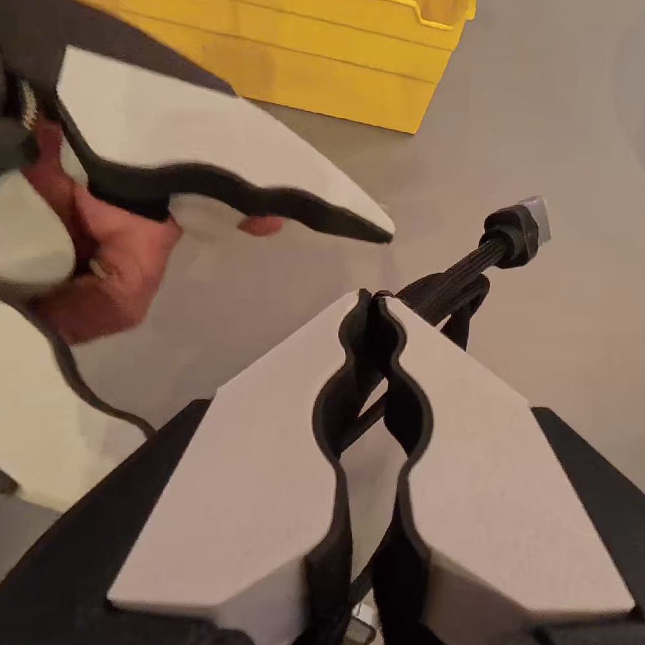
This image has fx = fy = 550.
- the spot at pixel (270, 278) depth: 35.0 centimeters
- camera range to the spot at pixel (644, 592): 6.1 centimeters
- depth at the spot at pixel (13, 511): 27.1 centimeters
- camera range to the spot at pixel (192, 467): 8.3 centimeters
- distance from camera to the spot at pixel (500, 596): 6.1 centimeters
